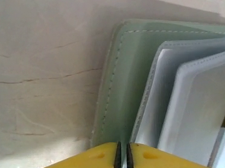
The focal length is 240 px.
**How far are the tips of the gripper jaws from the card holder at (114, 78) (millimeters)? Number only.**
30

